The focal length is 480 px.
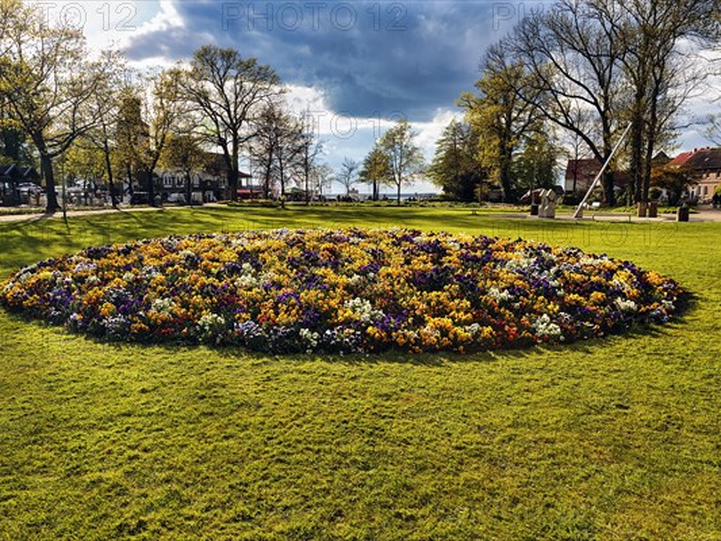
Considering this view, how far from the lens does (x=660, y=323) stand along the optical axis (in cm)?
765

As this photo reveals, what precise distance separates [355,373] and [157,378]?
2.27m

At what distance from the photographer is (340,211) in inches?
1616

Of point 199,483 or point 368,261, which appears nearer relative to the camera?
point 199,483

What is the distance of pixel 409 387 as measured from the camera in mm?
5335

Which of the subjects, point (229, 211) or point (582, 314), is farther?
point (229, 211)

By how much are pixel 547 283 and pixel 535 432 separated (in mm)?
4838

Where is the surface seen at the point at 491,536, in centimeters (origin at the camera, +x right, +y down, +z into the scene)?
(87, 176, 322)

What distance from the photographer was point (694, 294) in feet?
29.6

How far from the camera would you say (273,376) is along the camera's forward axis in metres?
5.60

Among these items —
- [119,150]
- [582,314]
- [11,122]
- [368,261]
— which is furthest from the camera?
[119,150]

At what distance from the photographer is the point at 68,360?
6043mm

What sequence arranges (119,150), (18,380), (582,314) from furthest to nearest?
(119,150), (582,314), (18,380)

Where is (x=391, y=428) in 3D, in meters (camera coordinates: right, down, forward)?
(0.29, 1.45, 4.46)

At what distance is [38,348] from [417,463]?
5.46m

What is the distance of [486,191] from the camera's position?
241 feet

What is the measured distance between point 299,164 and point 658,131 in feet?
127

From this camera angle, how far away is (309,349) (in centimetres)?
642

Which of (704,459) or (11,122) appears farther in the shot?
(11,122)

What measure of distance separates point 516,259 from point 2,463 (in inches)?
358

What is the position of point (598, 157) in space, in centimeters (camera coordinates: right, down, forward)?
(2209, -1048, 4516)

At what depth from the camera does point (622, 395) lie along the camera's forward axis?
5196 mm

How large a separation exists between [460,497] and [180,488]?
2077 millimetres
